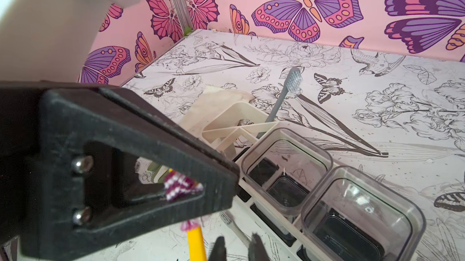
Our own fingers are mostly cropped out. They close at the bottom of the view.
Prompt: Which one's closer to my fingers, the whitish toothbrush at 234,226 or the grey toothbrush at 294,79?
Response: the grey toothbrush

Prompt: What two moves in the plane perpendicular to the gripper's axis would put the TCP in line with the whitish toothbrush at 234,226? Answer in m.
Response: 0.006 meters to the left and 0.157 meters down

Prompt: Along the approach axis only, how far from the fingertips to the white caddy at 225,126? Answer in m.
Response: 0.197 meters

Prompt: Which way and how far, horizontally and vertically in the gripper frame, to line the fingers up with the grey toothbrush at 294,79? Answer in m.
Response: 0.054 meters to the right and 0.036 meters up

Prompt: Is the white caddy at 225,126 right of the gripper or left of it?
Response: left

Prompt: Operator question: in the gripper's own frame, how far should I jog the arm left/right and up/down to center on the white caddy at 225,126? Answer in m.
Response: 0.018 meters to the left and 0.038 meters down

